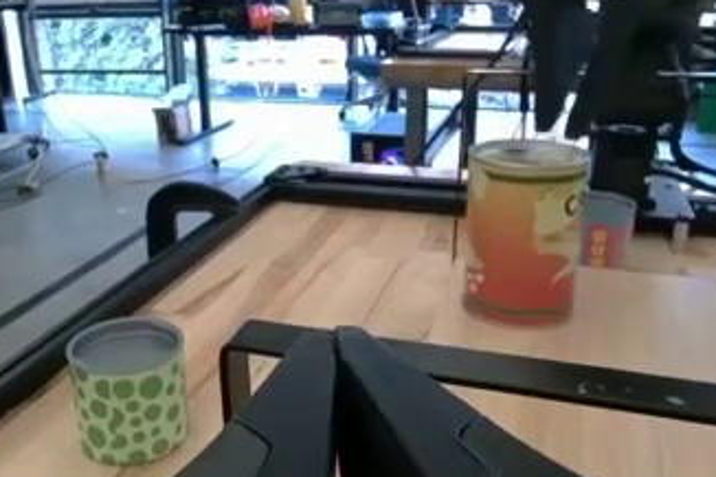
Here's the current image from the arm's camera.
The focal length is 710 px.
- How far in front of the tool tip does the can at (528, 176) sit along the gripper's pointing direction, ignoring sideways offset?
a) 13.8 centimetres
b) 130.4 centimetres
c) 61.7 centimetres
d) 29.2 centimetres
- d
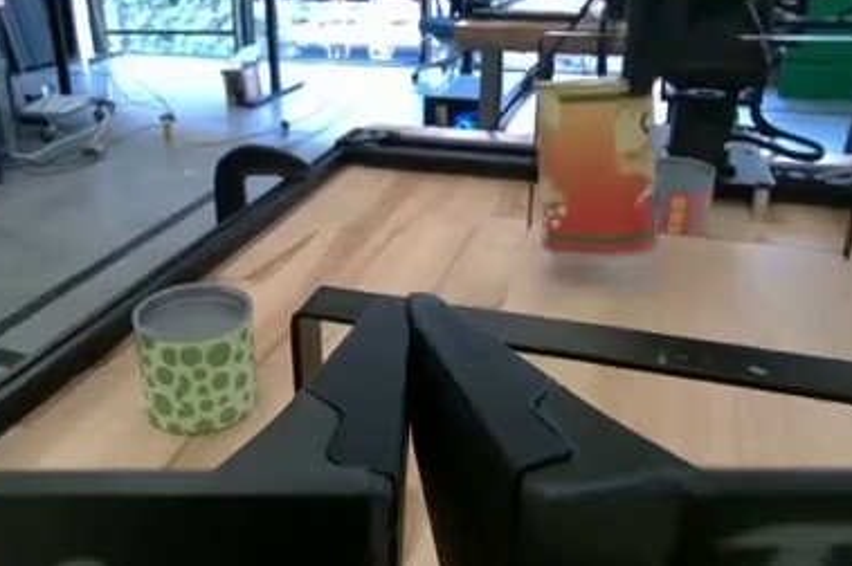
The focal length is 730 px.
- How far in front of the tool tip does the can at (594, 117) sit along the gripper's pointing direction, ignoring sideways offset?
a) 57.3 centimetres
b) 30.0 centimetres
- b
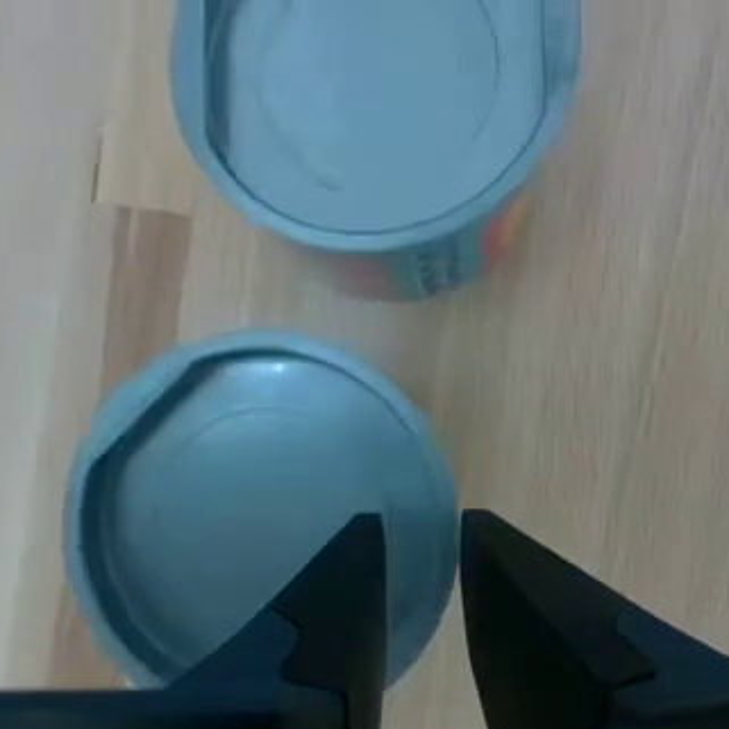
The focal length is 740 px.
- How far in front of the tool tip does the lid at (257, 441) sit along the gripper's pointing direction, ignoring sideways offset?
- 1.6 centimetres.
